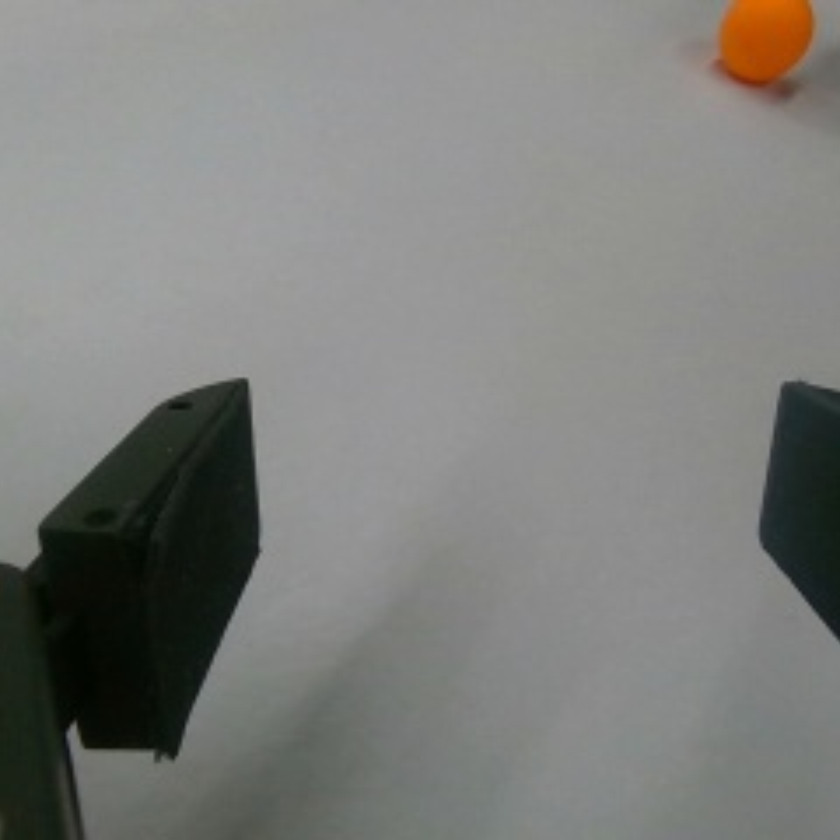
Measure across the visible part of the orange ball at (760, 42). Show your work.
Real size ≈ 3.5 cm
Edges: (722, 42), (806, 42)
Size in the image = 806 − 722 = 84 px
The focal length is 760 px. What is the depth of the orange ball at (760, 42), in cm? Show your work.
Distance = focal length × real size ÷ size in the image = 760 × 3.5 ÷ 84 = 31.7 cm
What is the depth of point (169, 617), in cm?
7.4
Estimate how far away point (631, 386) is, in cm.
20.8
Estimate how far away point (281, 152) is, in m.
0.25
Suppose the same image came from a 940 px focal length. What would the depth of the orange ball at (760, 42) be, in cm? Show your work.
Distance = focal length × real size ÷ size in the image = 940 × 3.5 ÷ 84 = 39.2 cm
